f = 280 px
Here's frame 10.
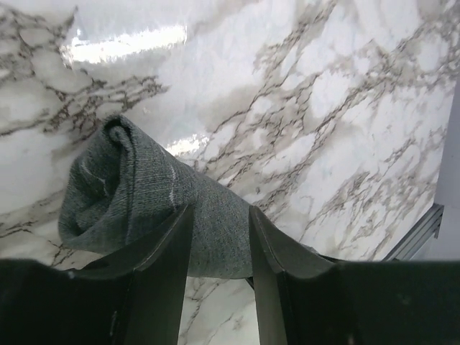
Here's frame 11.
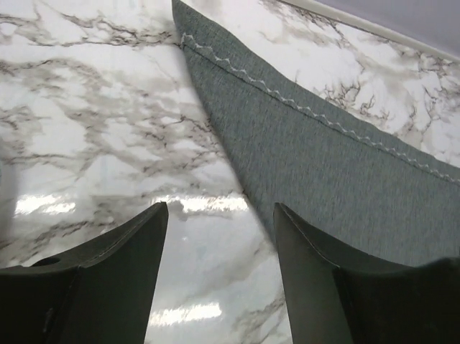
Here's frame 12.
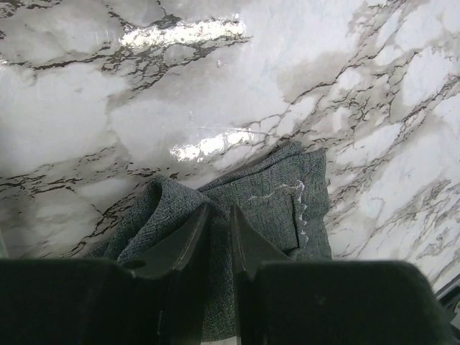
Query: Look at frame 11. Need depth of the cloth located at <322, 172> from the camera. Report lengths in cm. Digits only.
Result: 30.3
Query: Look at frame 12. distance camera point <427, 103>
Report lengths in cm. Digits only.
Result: 23.9
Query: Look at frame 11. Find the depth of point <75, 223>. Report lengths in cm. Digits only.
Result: 20.7
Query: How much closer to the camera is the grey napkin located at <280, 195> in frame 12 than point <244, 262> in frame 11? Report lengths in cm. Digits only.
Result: 8.0
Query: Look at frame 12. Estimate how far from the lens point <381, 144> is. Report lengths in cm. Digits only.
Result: 22.5
